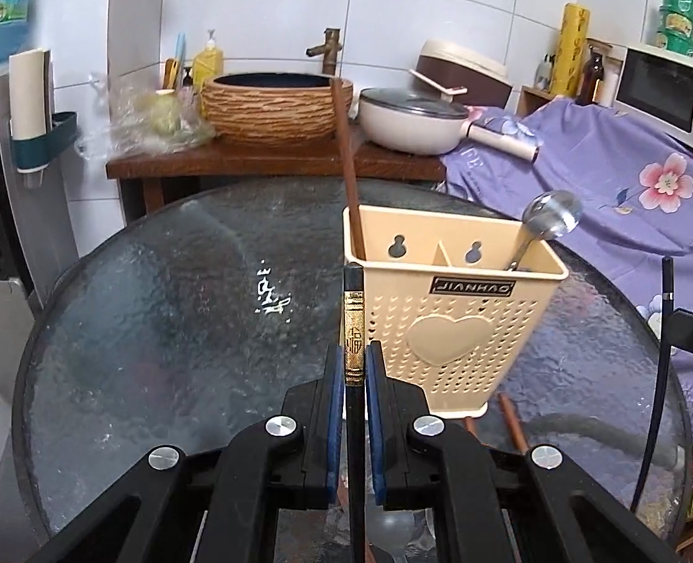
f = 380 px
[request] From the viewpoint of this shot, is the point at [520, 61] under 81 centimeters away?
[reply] no
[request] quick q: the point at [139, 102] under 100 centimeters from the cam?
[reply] yes
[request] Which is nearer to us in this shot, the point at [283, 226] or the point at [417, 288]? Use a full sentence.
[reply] Out of the point at [283, 226] and the point at [417, 288], closest to the camera is the point at [417, 288].
